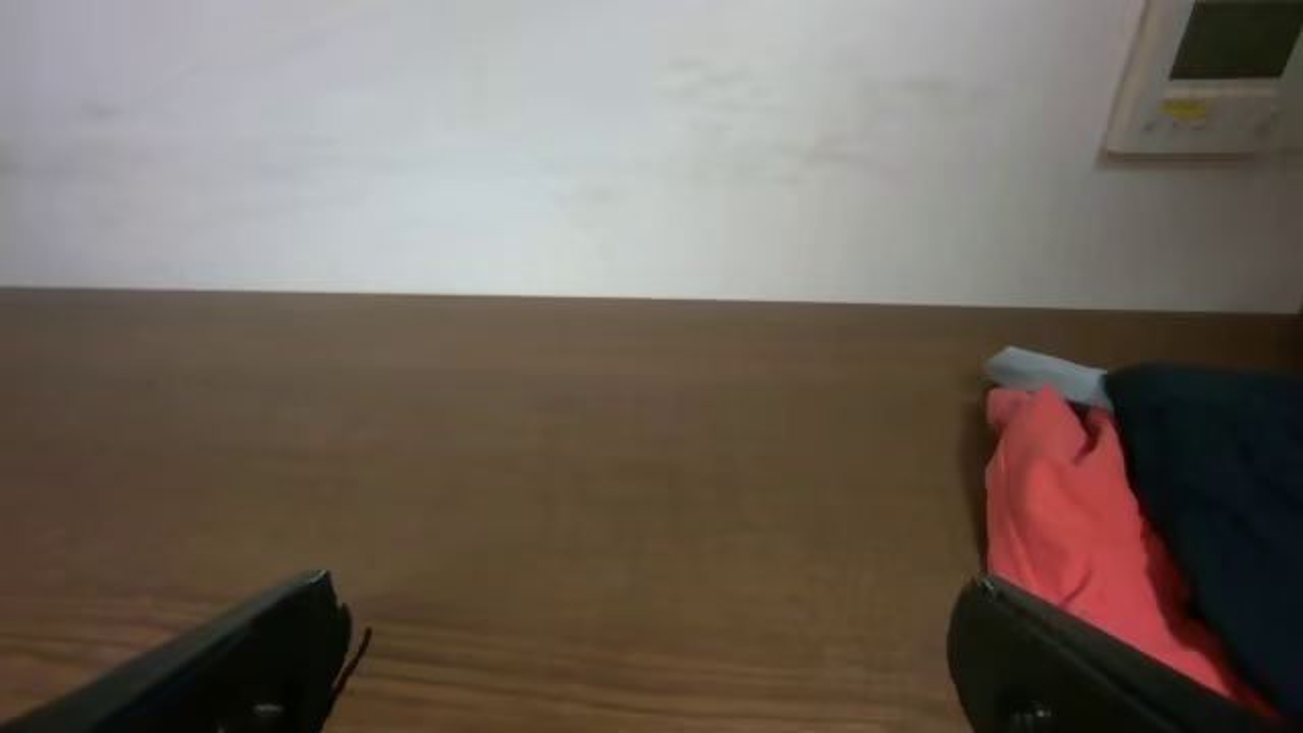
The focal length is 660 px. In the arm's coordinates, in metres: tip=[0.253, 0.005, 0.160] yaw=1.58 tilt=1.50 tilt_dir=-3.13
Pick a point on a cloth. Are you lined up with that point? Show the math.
Cloth: at (1210, 424)
Where the gripper would land, going straight down: below the picture
Gap right in the picture ~ 0.288 m
Gap up in the picture ~ 0.219 m
Picture right, in the arm's axes = (cos(yaw), sin(yaw)) = (cos(1.58), sin(1.58)) = (-0.009, 1.000)
Picture up, in the arm's axes = (-sin(yaw), cos(yaw)) = (-1.000, -0.009)
Move = gap right * picture right + gap up * picture up = 0.288 * (-0.009, 1.000) + 0.219 * (-1.000, -0.009) = (-0.222, 0.286) m
Goal = tip + move = (0.253, 0.005) + (-0.222, 0.286) = (0.031, 0.291) m
Length of the move = sqrt((-0.222)**2 + 0.286**2) = 0.362 m
Lined up (within 0.02 m)? 0.362 >= 0.02, so no
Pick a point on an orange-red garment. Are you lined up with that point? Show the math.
Orange-red garment: at (1080, 550)
Where the gripper would land, going straight down: below the picture
Gap right in the picture ~ 0.197 m
Gap up in the picture ~ 0.161 m
Picture right, in the arm's axes = (cos(yaw), sin(yaw)) = (cos(1.58), sin(1.58)) = (-0.009, 1.000)
Picture up, in the arm's axes = (-sin(yaw), cos(yaw)) = (-1.000, -0.009)
Move = gap right * picture right + gap up * picture up = 0.197 * (-0.009, 1.000) + 0.161 * (-1.000, -0.009) = (-0.163, 0.196) m
Goal = tip + move = (0.253, 0.005) + (-0.163, 0.196) = (0.090, 0.201) m
Length of the move = sqrt((-0.163)**2 + 0.196**2) = 0.255 m
Lined up (within 0.02 m)? 0.255 >= 0.02, so no
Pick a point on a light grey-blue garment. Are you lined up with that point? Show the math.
Light grey-blue garment: at (1025, 369)
Where the gripper would land, going straight down: below the picture
Gap right in the picture ~ 0.244 m
Gap up in the picture ~ 0.314 m
Picture right, in the arm's axes = (cos(yaw), sin(yaw)) = (cos(1.58), sin(1.58)) = (-0.009, 1.000)
Picture up, in the arm's axes = (-sin(yaw), cos(yaw)) = (-1.000, -0.009)
Move = gap right * picture right + gap up * picture up = 0.244 * (-0.009, 1.000) + 0.314 * (-1.000, -0.009) = (-0.316, 0.241) m
Goal = tip + move = (0.253, 0.005) + (-0.316, 0.241) = (-0.063, 0.246) m
Length of the move = sqrt((-0.316)**2 + 0.241**2) = 0.397 m
Lined up (within 0.02 m)? 0.397 >= 0.02, so no
